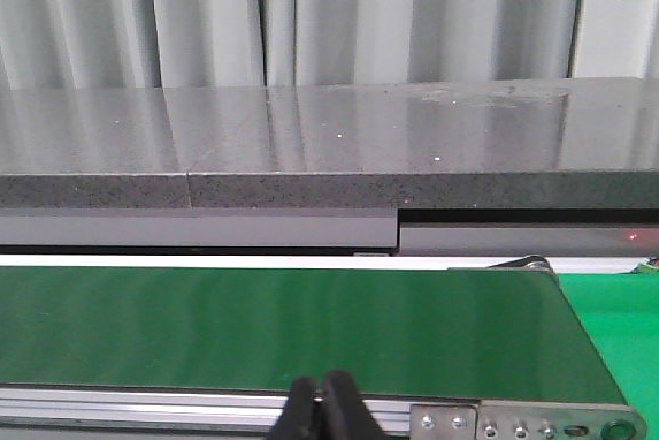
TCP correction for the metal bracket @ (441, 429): right 6 centimeters / down 11 centimeters
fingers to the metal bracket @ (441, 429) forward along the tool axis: 14 centimeters
